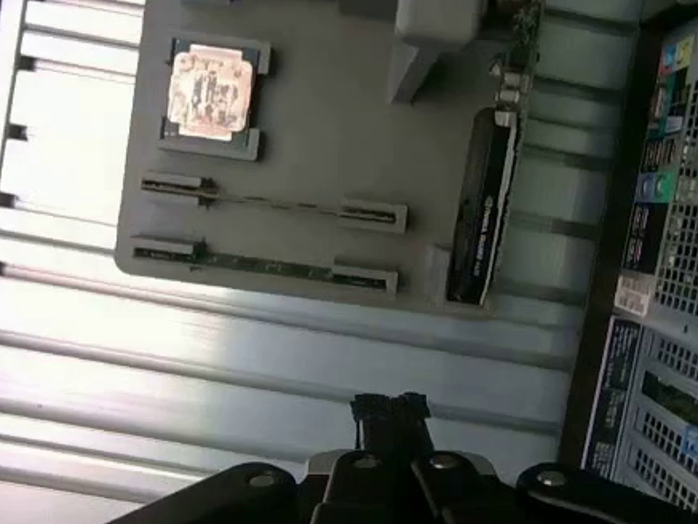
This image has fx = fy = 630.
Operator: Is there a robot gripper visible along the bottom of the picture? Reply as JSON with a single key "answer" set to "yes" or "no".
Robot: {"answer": "yes"}
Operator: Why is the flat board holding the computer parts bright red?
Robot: The board holding the parts is actually grey, not bright red.
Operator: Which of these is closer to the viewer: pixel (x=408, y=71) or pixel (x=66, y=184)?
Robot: pixel (x=408, y=71)
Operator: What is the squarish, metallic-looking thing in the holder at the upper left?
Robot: A computer processor
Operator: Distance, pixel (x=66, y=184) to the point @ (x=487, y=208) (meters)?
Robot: 0.241 m
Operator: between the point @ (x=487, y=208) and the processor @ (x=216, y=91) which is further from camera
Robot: the processor
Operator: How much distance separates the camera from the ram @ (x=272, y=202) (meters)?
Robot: 0.347 m
